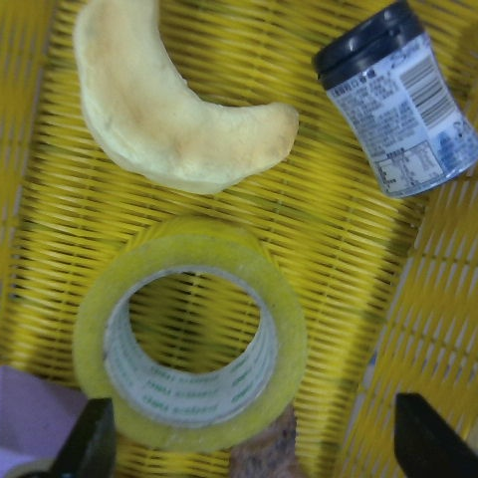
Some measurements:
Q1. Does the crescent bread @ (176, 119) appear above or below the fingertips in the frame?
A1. above

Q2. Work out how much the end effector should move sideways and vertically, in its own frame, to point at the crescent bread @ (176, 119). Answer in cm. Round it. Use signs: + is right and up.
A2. (-3, +11)

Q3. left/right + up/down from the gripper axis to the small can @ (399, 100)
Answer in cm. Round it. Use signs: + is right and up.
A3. (+7, +11)

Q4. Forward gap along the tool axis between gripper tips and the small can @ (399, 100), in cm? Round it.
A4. 5

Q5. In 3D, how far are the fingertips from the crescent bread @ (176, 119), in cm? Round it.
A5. 13

